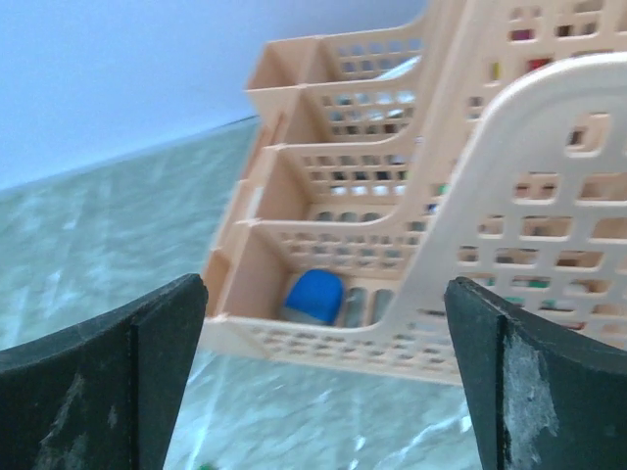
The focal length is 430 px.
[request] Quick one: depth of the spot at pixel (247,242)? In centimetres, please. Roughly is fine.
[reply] around 33cm
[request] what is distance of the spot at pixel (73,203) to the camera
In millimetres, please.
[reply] around 569mm
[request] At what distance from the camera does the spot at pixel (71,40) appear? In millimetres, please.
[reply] around 475mm
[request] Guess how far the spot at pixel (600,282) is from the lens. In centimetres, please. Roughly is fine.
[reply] around 16cm
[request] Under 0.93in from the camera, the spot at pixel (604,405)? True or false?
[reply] false
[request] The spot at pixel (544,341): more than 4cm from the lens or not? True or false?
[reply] true
